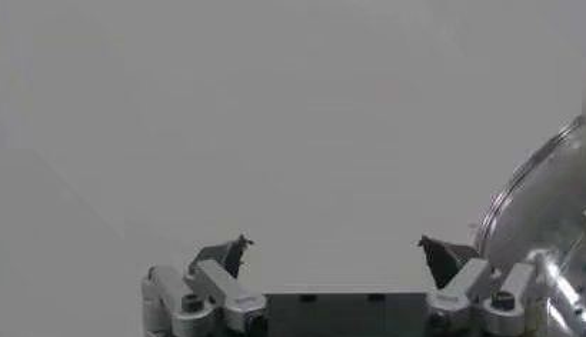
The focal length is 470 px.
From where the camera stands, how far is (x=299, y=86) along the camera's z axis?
54.2 cm

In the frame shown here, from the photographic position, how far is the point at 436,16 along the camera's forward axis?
0.563 meters

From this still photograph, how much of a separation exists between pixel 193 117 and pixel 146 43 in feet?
0.316

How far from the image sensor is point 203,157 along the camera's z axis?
522 mm

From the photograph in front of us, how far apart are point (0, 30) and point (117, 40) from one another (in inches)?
4.59

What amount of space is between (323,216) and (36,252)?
0.302m

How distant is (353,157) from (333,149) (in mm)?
26

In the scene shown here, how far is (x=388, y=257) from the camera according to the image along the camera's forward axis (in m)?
0.547

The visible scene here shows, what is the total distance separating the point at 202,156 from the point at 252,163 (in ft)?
0.182

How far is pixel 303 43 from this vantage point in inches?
21.41

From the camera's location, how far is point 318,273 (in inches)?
20.83

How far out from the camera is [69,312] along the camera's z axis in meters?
0.492

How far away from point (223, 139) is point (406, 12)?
0.268 metres

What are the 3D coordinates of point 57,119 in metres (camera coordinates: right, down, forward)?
(-0.247, -0.052, 0.500)

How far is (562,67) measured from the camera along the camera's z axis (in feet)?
1.913

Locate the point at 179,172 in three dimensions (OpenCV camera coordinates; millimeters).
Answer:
(-123, 3, 517)

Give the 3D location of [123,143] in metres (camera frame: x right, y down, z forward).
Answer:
(-0.181, -0.027, 0.509)

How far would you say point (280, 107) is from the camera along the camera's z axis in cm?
53.8
